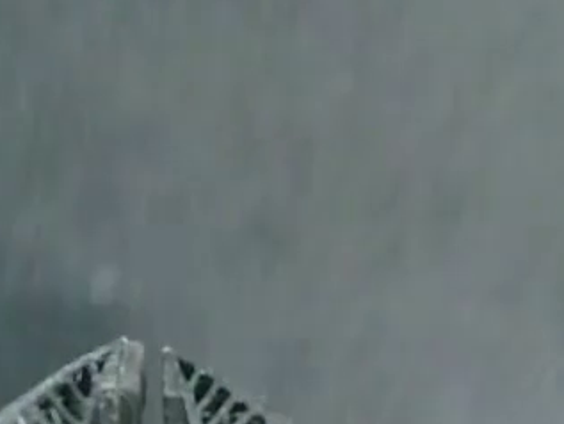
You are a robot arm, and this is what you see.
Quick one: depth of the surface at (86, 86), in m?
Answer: 0.148 m.
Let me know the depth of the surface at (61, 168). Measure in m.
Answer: 0.145 m.
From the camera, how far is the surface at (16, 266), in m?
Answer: 0.141 m.
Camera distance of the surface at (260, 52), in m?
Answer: 0.154 m.
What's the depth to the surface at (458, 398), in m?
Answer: 0.149 m.
